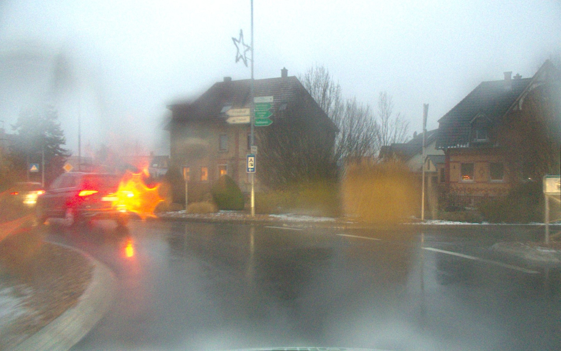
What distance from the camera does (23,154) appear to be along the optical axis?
4770cm

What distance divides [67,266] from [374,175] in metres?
11.6

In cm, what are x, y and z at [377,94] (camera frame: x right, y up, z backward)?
(509, 410, -2583)

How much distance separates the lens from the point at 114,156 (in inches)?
1402

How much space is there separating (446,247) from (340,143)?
41.6 feet

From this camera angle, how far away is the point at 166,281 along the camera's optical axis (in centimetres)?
673

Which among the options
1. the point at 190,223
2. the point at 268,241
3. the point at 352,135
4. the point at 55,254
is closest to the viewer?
the point at 55,254

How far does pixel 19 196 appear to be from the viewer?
626 cm

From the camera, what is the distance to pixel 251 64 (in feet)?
57.2

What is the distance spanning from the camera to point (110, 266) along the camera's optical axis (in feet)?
24.5

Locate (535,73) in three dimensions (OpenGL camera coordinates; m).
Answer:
(11.30, 4.24, -21.27)

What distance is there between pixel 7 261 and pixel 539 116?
2141 centimetres

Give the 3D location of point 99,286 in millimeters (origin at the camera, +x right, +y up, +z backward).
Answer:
(-2242, -1310, -5699)

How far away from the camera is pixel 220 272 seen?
7.30m

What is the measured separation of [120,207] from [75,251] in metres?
5.82

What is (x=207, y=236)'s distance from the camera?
19464mm

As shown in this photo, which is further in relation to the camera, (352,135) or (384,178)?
(352,135)

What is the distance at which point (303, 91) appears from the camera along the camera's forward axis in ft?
79.8

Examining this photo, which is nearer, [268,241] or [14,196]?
[14,196]

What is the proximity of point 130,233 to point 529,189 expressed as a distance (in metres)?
10.8

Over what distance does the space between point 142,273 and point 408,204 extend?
11348 millimetres

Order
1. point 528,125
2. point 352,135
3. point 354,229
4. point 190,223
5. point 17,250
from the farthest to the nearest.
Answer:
point 352,135
point 528,125
point 190,223
point 354,229
point 17,250

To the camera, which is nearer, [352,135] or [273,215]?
[273,215]
